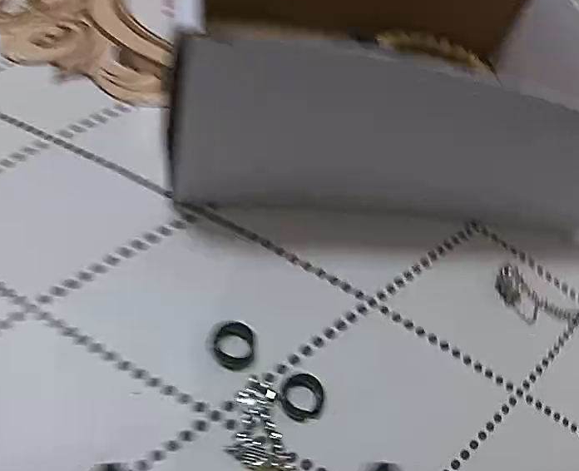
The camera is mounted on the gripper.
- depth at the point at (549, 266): 20 cm
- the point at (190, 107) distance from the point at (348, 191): 6 cm
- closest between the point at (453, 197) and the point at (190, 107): the point at (190, 107)
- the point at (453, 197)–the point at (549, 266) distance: 6 cm
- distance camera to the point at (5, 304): 14 cm
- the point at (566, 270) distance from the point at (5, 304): 22 cm
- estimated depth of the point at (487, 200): 19 cm
